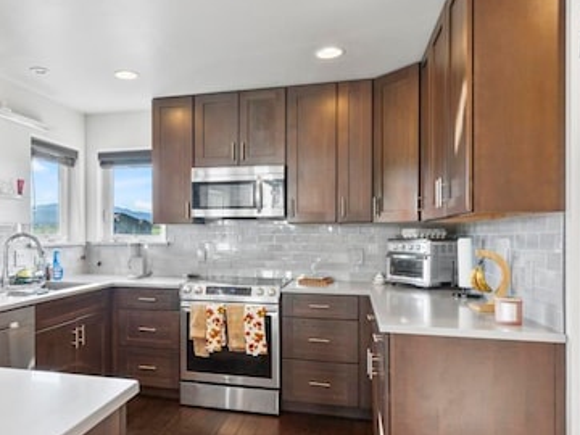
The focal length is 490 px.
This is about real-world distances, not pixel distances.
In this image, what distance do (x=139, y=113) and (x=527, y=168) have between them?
323cm

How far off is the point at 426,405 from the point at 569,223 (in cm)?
82

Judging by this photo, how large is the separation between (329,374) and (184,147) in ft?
6.52

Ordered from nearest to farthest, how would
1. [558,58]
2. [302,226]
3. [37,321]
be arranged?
[558,58], [37,321], [302,226]

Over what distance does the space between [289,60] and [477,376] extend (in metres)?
2.08

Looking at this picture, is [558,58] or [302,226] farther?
[302,226]

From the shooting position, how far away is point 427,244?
3244 mm

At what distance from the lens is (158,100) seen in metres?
3.80

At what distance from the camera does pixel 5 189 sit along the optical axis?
119 inches

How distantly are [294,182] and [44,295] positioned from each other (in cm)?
191

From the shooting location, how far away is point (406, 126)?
338 centimetres

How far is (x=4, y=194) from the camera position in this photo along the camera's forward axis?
3010 mm

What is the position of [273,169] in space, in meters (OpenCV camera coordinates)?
(-0.15, -0.35, 3.65)

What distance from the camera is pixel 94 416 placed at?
85cm

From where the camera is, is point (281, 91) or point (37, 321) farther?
point (281, 91)

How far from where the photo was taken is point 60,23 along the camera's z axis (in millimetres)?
2321

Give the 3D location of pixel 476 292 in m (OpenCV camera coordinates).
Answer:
(1.01, 0.43, 2.93)

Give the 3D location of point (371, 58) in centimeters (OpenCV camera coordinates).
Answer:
(47, -96, 317)

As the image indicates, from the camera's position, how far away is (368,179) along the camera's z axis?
11.8ft

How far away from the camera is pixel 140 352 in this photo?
136 inches

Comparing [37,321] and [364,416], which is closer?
[37,321]

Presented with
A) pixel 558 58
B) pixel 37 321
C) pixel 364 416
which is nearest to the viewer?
pixel 558 58

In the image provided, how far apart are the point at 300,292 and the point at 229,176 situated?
103 centimetres
